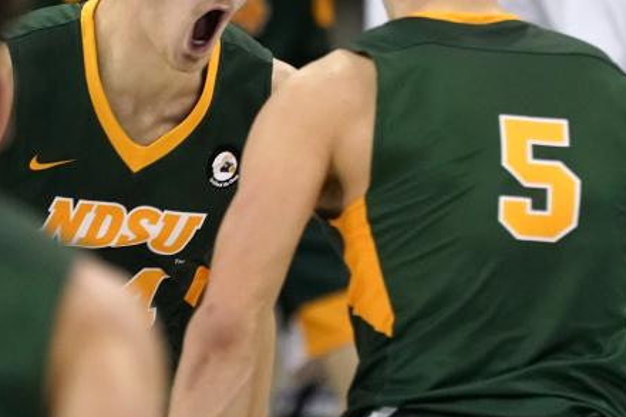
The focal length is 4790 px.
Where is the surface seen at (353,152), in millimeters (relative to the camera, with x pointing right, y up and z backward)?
(59, 80, -6939)

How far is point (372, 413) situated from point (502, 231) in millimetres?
423

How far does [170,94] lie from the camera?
817 cm

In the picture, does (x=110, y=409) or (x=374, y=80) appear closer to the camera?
(x=110, y=409)

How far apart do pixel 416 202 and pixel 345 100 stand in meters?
0.18

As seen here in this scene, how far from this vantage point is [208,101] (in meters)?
8.14

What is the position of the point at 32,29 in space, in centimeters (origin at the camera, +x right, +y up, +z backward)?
(-48, 31, -815)

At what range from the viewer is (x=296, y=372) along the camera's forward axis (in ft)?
50.9

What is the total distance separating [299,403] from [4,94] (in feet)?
34.4

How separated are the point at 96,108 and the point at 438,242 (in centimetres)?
128

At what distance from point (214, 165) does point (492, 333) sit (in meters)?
1.34

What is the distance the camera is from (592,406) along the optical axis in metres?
6.93

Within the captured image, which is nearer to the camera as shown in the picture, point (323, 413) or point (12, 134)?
point (12, 134)

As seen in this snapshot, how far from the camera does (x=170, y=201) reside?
8014 mm

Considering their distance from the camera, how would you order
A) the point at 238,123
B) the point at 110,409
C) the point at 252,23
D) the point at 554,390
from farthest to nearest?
the point at 252,23 → the point at 238,123 → the point at 554,390 → the point at 110,409

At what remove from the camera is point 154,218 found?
797cm

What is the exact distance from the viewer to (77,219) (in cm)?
796

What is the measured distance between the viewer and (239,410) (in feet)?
23.5

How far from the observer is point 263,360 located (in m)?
7.73

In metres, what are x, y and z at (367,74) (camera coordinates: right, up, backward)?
(0.08, 0.19, -6.97)

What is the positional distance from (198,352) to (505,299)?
1.66 feet

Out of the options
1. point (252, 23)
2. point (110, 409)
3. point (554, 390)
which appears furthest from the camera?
point (252, 23)

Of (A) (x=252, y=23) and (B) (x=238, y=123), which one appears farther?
(A) (x=252, y=23)
